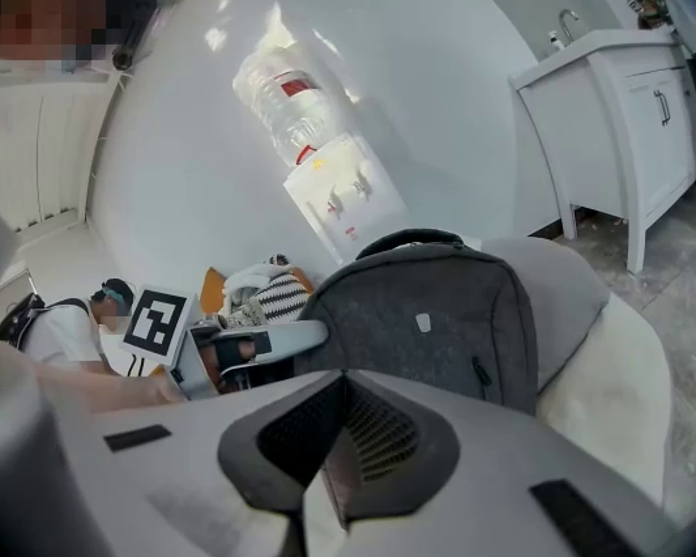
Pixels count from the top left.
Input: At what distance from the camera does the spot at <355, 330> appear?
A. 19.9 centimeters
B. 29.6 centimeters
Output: A. 19.9 centimeters
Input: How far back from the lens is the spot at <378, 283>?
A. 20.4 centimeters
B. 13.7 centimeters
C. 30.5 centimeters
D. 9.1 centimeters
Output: A. 20.4 centimeters
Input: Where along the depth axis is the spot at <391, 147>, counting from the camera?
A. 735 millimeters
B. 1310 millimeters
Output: A. 735 millimeters
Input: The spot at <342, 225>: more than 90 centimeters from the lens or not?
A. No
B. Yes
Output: A. No
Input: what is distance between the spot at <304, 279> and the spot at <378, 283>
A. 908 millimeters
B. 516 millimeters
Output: A. 908 millimeters
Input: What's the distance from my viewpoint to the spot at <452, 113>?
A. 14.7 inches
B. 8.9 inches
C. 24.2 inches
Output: C. 24.2 inches
